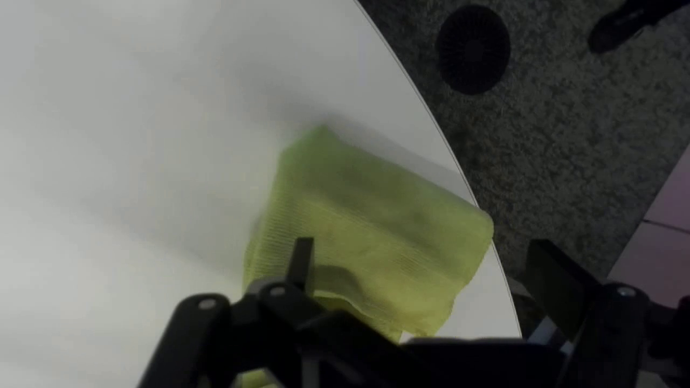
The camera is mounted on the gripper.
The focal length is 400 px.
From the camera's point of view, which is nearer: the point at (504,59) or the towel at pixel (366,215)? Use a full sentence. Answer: Measured from the camera, the closer of the point at (504,59) and the towel at pixel (366,215) is the towel at pixel (366,215).
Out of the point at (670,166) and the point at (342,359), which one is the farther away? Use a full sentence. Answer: Depth comparison of the point at (670,166) and the point at (342,359): the farther is the point at (670,166).
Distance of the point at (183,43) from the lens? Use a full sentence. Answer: The distance from the camera to the point at (183,43) is 201 mm.
